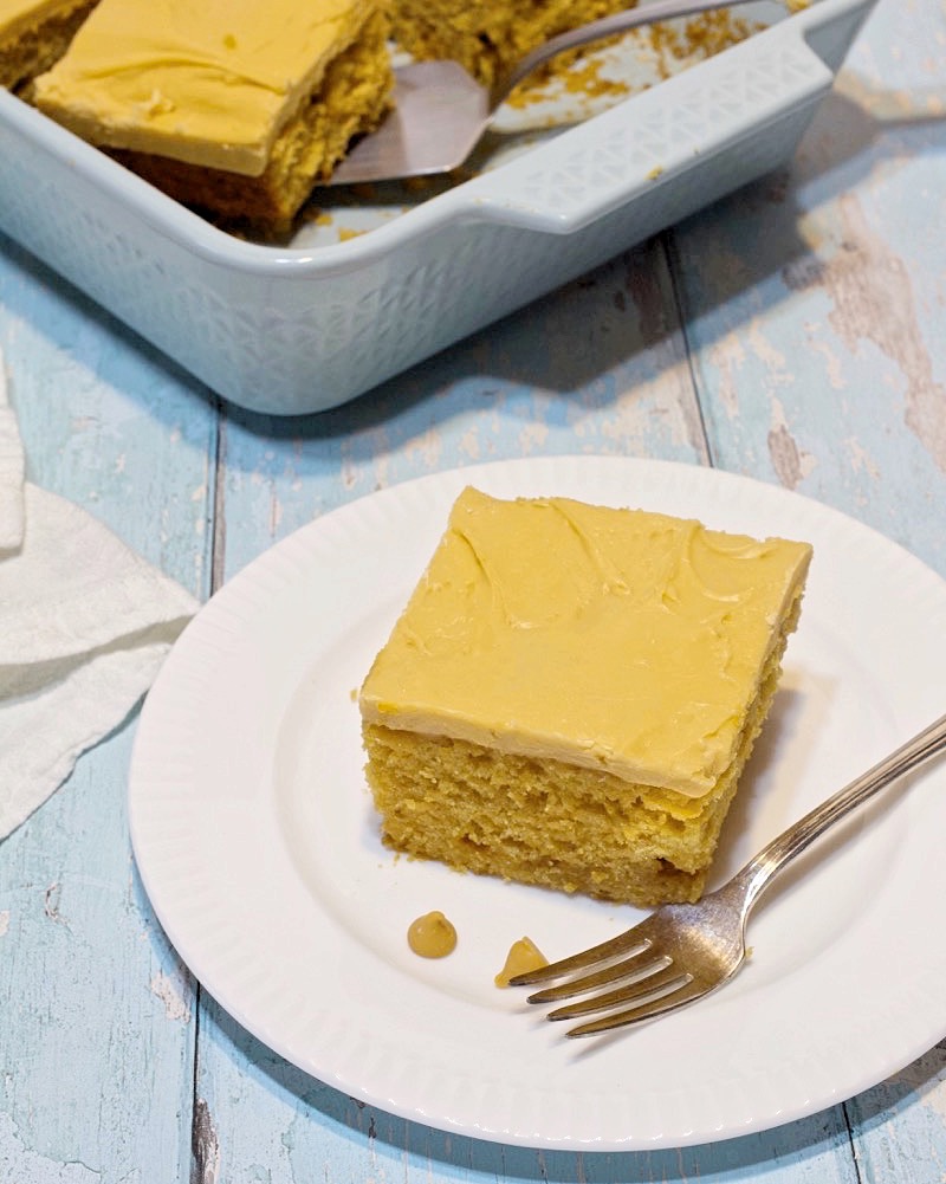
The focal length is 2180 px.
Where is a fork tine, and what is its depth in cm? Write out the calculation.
Pixel: (628, 994)
Opposite edges: (546, 1018), (692, 975)
Size in the image = √((692 − 546)² + (1018 − 975)²) = 152 px
Real size ≈ 3.5 cm
Depth = focal length × real size / size in the image = 2180 × 3.5 / 152 = 50.2 cm
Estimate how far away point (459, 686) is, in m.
0.52
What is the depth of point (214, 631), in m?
0.58
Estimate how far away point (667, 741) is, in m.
0.50
